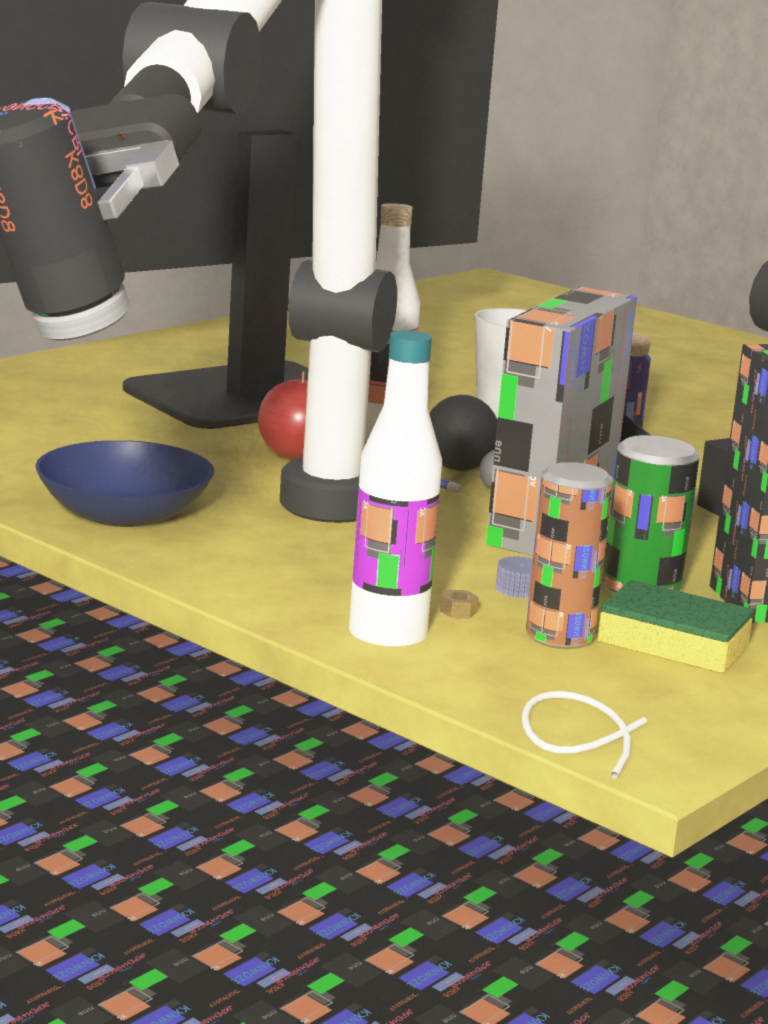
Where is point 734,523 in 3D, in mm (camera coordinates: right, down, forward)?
(282, 9, 1543)

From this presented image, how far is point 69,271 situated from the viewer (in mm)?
1095

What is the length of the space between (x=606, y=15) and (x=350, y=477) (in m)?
4.458

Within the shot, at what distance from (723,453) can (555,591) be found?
0.385 m

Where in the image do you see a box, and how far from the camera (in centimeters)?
[557, 401], 158.3 centimeters

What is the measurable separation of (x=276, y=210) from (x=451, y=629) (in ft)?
2.077

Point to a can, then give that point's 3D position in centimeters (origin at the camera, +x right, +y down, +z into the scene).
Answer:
(650, 512), at (21.2, 0.0, 152.6)

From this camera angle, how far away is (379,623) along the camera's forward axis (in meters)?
1.426

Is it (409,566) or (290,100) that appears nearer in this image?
(409,566)

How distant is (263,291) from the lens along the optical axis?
1959mm

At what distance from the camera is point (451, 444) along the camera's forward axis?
5.908 ft

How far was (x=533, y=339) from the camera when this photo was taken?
1578mm

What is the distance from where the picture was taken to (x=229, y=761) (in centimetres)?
329.2

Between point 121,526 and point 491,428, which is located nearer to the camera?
point 121,526

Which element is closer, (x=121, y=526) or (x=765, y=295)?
(x=121, y=526)

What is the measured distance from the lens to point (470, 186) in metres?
2.117

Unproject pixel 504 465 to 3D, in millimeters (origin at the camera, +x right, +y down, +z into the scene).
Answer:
(102, -39, 1621)

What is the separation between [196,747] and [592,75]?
323.0cm

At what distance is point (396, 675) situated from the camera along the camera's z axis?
138.2cm
